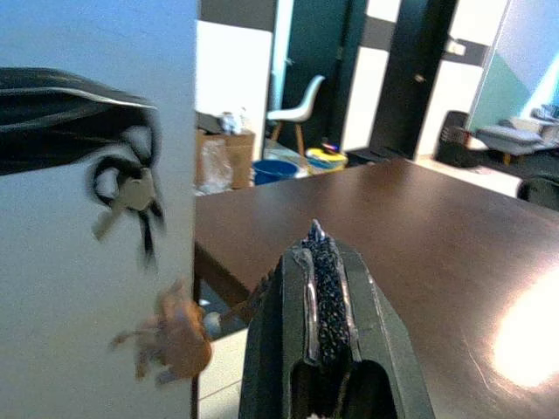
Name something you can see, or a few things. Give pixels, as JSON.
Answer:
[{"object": "orange charm", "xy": [175, 341]}]

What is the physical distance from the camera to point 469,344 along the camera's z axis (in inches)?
11.94

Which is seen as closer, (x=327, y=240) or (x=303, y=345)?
(x=303, y=345)

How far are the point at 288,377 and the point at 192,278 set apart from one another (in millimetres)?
403

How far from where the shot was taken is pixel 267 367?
0.215 ft

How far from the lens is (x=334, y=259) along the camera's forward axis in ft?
0.295

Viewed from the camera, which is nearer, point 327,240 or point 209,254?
point 327,240

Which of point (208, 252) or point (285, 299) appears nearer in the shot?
point (285, 299)

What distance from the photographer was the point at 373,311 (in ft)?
0.248

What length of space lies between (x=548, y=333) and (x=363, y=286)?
0.359 meters

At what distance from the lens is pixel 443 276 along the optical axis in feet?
1.326

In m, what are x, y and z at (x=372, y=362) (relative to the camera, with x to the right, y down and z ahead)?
(0.018, 0.030, 0.065)

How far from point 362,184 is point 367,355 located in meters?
0.717

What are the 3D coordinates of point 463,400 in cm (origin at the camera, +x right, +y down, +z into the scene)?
(13.2, 14.2, 24.9)

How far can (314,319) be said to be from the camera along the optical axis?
73 millimetres

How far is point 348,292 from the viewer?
0.080 meters

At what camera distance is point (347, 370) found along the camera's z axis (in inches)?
2.63
